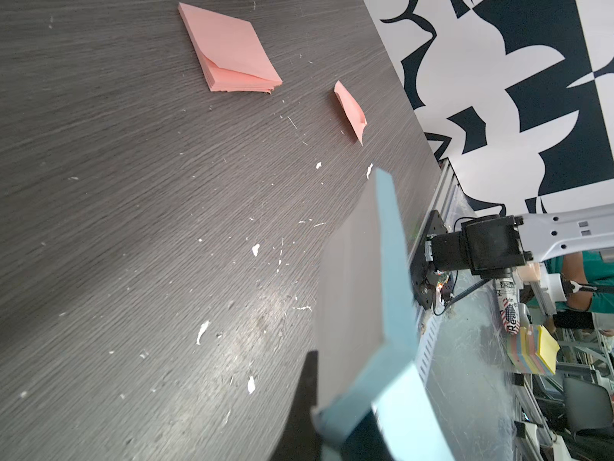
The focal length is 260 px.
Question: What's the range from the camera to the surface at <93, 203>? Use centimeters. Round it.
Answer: 18 centimeters

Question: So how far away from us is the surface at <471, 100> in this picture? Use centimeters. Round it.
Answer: 55 centimeters

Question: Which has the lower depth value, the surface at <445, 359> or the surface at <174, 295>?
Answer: the surface at <174, 295>

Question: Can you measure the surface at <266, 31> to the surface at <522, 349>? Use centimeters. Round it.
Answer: 85 centimeters

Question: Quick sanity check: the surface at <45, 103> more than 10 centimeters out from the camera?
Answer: yes

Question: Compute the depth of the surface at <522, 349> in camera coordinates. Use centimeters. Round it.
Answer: 63 centimeters

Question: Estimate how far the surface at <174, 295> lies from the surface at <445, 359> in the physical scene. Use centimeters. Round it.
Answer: 44 centimeters

